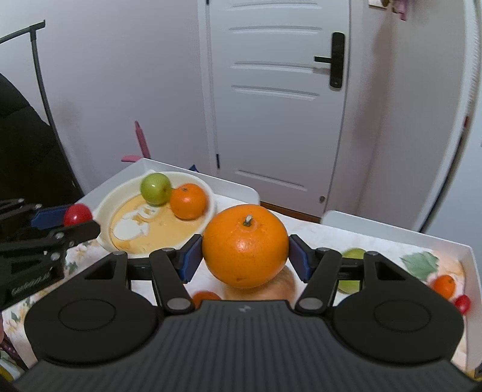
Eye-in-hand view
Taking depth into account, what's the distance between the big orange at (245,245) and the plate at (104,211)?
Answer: 31cm
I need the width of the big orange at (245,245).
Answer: 5cm
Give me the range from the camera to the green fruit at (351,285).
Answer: 21cm
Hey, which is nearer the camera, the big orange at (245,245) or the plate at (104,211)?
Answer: the big orange
